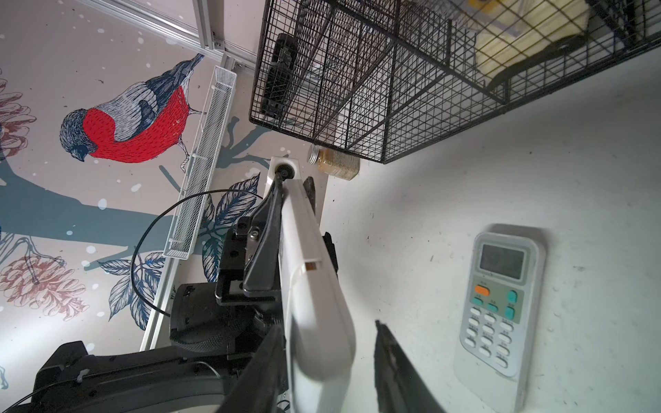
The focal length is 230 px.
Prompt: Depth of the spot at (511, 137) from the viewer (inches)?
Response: 9.2 in

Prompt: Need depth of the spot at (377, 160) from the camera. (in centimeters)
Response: 46.3 cm

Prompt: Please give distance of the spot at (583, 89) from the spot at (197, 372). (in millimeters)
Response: 438 mm

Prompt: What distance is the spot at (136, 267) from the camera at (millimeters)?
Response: 581 mm

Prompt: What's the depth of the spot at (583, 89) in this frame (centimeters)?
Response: 19.0 cm

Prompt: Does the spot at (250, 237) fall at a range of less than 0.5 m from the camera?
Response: Yes

